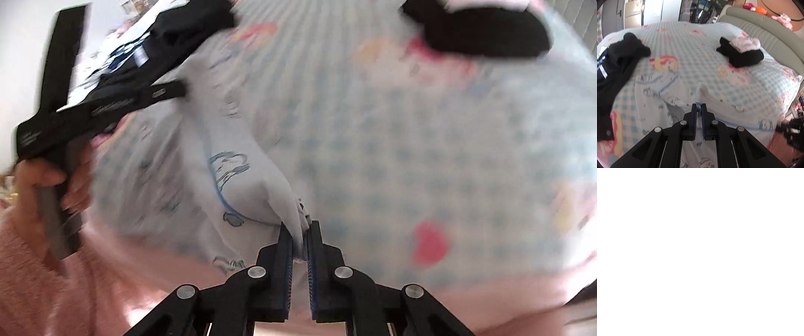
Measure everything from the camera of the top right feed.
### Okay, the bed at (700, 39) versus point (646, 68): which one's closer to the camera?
point (646, 68)

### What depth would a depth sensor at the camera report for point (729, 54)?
41.7 centimetres

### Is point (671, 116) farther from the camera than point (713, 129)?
yes

